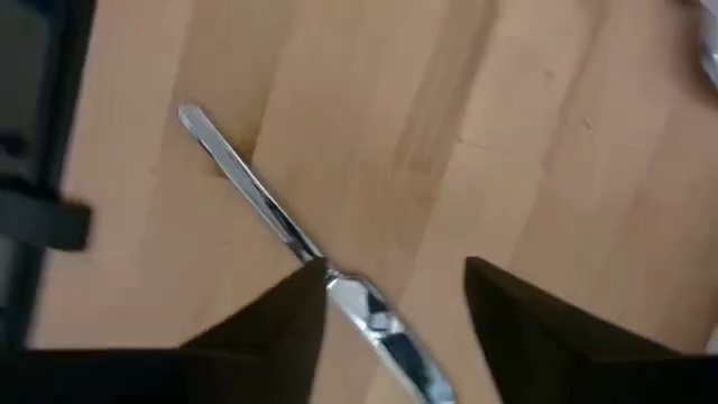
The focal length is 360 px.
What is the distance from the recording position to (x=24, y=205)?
173mm

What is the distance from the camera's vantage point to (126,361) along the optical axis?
3.4 cm

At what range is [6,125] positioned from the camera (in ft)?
0.581

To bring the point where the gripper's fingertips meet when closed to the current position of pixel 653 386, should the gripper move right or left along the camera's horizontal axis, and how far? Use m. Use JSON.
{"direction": "right", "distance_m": 0.026}

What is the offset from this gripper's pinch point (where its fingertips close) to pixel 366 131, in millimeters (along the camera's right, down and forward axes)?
(-8, -54, 66)

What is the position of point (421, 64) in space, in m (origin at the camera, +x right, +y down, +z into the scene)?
(0.028, -0.066, 0.170)

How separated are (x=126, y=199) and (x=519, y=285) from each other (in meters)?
0.185

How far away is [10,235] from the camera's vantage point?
0.176 meters

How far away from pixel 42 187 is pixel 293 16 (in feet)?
0.497

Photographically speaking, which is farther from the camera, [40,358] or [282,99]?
[282,99]

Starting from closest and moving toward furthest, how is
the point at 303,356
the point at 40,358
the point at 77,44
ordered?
the point at 40,358
the point at 303,356
the point at 77,44

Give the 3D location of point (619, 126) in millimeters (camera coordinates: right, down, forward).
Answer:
(125, -38, 173)

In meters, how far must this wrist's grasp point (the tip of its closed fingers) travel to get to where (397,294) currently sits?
0.083

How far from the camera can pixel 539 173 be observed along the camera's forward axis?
17.7 centimetres

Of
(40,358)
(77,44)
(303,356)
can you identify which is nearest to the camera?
(40,358)

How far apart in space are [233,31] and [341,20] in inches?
2.00

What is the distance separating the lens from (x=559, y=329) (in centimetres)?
6.3

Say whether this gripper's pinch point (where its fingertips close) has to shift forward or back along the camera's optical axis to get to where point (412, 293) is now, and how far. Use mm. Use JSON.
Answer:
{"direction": "forward", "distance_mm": 78}

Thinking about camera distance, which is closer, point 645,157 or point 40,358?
point 40,358

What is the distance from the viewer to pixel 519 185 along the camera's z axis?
0.178 m

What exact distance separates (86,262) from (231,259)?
76mm

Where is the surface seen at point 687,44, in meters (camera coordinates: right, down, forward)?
(0.151, -0.074, 0.167)

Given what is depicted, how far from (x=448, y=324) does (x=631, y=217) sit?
0.348ft

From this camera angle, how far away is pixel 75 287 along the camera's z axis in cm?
18.9

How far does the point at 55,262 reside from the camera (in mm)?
187

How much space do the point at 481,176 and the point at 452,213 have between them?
0.075ft
